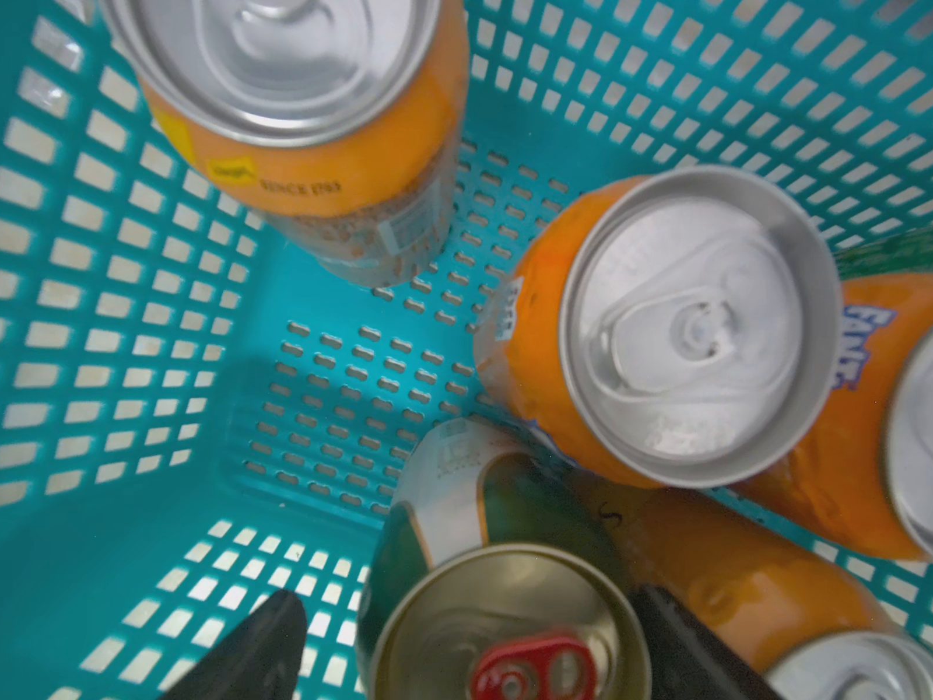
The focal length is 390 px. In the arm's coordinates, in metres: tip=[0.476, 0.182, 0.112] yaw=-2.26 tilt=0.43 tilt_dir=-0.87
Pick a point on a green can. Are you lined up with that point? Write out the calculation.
Green can: at (496, 567)
Where the gripper would land: (473, 596)
Error right in the image ≈ 0.003 m
Error up in the image ≈ 0.015 m
Image right, in the arm's axes = (cos(yaw), sin(yaw)) = (cos(-2.26), sin(-2.26)) = (-0.636, -0.772)
Image up, in the arm's axes = (-sin(yaw), cos(yaw)) = (0.772, -0.636)
Move = error right × image right + error up × image up = 0.003 × (-0.636, -0.772) + 0.015 × (0.772, -0.636) = (0.010, -0.012) m
Target = tip + move = (0.476, 0.182) + (0.010, -0.012) = (0.486, 0.170) m
Distance to move = √(0.010² + (-0.012)²) = 0.016 m
Lined up (within 0.02 m)? 0.016 < 0.02, so yes
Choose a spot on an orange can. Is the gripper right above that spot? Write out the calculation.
Orange can: at (908, 477)
Where the gripper would land: (473, 596)
Error right in the image ≈ 0.088 m
Error up in the image ≈ 0.032 m
Image right, in the arm's axes = (cos(yaw), sin(yaw)) = (cos(-2.26), sin(-2.26)) = (-0.636, -0.772)
Image up, in the arm's axes = (-sin(yaw), cos(yaw)) = (0.772, -0.636)
Move = error right × image right + error up × image up = 0.088 × (-0.636, -0.772) + 0.032 × (0.772, -0.636) = (-0.031, -0.088) m
Target = tip + move = (0.476, 0.182) + (-0.031, -0.088) = (0.445, 0.094) m
Distance to move = √((-0.031)² + (-0.088)²) = 0.093 m
Lined up (within 0.02 m)? 0.093 ≥ 0.02, so no
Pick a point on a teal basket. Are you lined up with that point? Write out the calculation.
Teal basket: at (181, 404)
Where the gripper would land: (473, 596)
Error right in the image ≈ -0.111 m
Error up in the image ≈ 0.036 m
Image right, in the arm's axes = (cos(yaw), sin(yaw)) = (cos(-2.26), sin(-2.26)) = (-0.636, -0.772)
Image up, in the arm's axes = (-sin(yaw), cos(yaw)) = (0.772, -0.636)
Move = error right × image right + error up × image up = -0.111 × (-0.636, -0.772) + 0.036 × (0.772, -0.636) = (0.098, 0.063) m
Target = tip + move = (0.476, 0.182) + (0.098, 0.063) = (0.574, 0.245) m
Distance to move = √(0.098² + 0.063²) = 0.117 m
Lined up (within 0.02 m)? 0.117 ≥ 0.02, so no
